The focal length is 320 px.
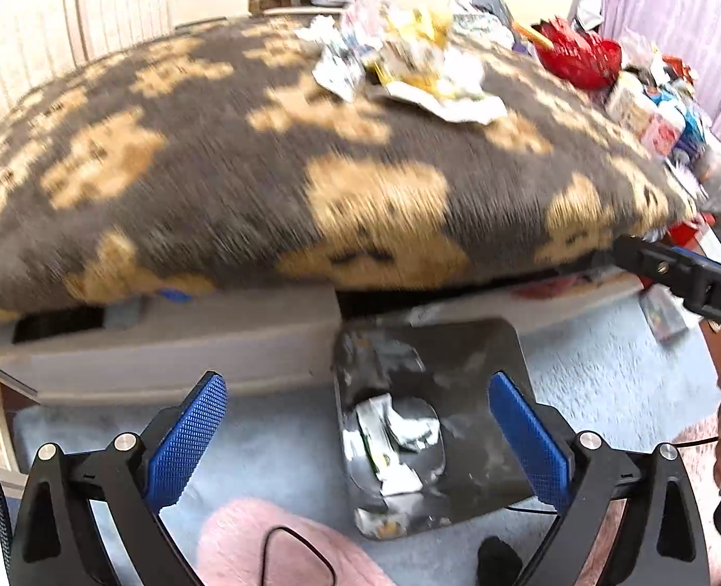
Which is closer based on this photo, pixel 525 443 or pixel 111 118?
pixel 525 443

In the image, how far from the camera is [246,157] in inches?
6.62

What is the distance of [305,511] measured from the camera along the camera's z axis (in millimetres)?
390

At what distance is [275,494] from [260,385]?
0.17 m

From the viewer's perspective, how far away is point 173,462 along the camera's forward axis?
66 mm

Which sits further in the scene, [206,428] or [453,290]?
[453,290]

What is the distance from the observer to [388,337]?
0.30m

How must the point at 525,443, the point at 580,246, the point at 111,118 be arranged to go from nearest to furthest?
the point at 525,443 < the point at 111,118 < the point at 580,246

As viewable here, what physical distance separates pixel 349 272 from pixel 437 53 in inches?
7.08

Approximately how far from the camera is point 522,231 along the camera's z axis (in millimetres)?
202

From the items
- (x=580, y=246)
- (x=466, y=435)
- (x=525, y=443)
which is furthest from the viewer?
(x=466, y=435)

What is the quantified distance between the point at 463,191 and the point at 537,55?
0.64 meters

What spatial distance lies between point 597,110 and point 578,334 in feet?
1.55

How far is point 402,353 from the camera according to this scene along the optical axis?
0.993 feet

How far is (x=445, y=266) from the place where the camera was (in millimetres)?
219

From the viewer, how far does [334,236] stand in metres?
0.17

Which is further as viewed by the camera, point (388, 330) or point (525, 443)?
point (388, 330)

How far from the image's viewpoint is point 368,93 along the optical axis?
0.758 ft

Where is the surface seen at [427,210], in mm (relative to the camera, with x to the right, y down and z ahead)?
(37, -46, 173)

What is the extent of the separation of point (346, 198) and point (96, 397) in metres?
0.53

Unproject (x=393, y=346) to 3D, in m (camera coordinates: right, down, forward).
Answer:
(0.031, 0.050, 0.301)

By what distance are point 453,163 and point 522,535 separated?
0.57m

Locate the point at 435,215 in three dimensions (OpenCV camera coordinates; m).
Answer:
(0.042, -0.043, 0.176)
